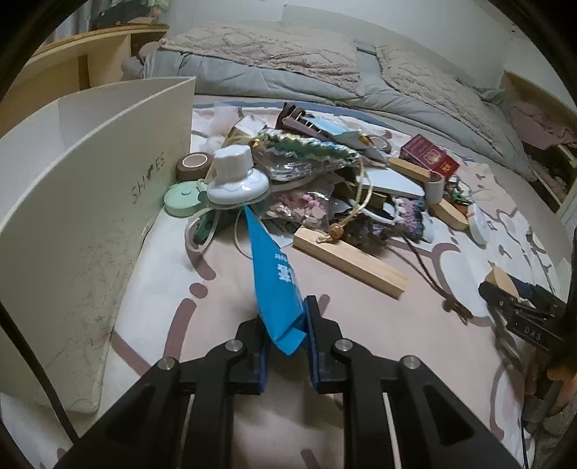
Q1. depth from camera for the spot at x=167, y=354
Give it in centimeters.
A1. 10.9 cm

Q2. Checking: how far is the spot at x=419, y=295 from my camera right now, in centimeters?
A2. 15.7 cm

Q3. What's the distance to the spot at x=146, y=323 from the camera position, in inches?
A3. 4.7 in

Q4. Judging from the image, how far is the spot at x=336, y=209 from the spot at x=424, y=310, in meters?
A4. 0.122 m

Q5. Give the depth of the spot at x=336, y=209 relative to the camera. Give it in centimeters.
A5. 20.7 cm

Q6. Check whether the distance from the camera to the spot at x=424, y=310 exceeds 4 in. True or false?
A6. true

